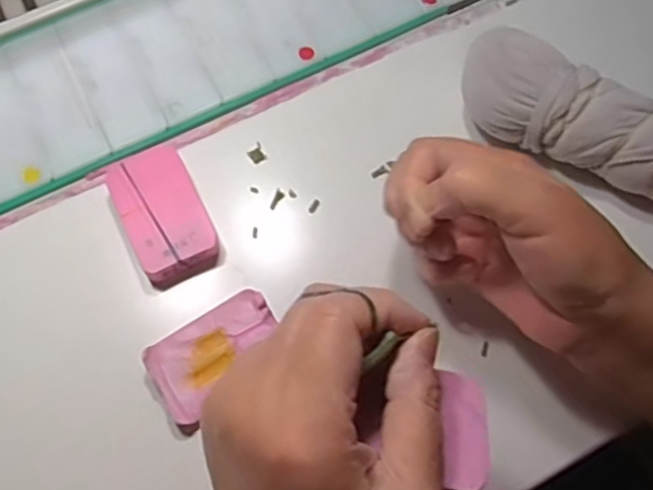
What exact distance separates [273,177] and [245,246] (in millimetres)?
47

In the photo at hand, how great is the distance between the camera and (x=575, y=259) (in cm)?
25.7

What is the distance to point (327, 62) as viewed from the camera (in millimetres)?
402

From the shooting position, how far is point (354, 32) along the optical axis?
1.340 ft

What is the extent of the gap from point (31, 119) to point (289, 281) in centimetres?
19.2

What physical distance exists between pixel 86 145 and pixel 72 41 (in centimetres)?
8.2

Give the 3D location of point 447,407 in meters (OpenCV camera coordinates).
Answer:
(0.045, 0.061, 0.255)

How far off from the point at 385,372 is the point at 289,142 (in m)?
0.192

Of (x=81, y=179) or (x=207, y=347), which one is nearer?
(x=207, y=347)

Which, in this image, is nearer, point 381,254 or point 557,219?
point 557,219

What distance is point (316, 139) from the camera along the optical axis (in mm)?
388

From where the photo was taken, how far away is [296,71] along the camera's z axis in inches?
15.66

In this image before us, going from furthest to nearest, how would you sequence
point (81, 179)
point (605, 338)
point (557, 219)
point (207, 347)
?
point (81, 179), point (207, 347), point (605, 338), point (557, 219)

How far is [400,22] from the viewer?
1.358 ft

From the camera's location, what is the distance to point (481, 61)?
36.4cm

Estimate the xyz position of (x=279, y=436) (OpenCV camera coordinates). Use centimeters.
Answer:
(-1.5, 5.9, 20.3)

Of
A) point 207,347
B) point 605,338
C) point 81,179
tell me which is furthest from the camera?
point 81,179

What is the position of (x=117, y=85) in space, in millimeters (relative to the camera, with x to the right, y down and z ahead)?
(-135, -103, 382)

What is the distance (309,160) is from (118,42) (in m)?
0.153

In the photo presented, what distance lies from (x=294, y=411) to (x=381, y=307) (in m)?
0.047

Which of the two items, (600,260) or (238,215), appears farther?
(238,215)

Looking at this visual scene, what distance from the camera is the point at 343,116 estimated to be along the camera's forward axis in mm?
397

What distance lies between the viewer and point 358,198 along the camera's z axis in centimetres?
37.6
